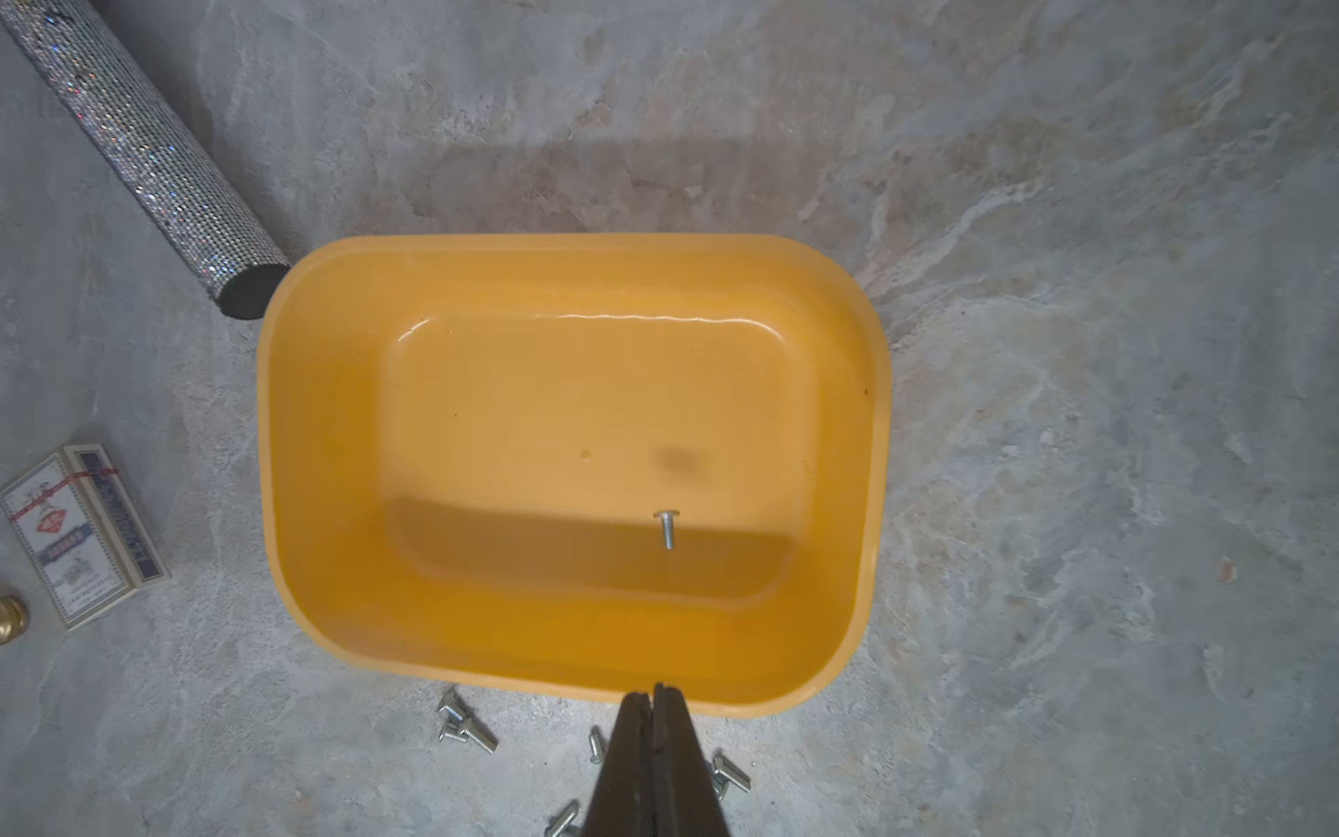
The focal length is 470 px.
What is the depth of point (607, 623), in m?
0.228
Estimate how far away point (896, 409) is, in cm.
22.0
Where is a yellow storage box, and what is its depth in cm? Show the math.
Position in the image: (276, 434)
Opposite edges: (261, 468), (886, 478)
Span in pixels = √((886 - 261)² + (478 - 468)²) = 625 px
Real span ≈ 24.7 cm
Distance = focal length · real span / span in pixels = 470 · 24.7 / 625 = 18.6 cm
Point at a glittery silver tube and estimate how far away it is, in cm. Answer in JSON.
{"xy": [145, 145], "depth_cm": 22.6}
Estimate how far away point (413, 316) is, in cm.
24.0
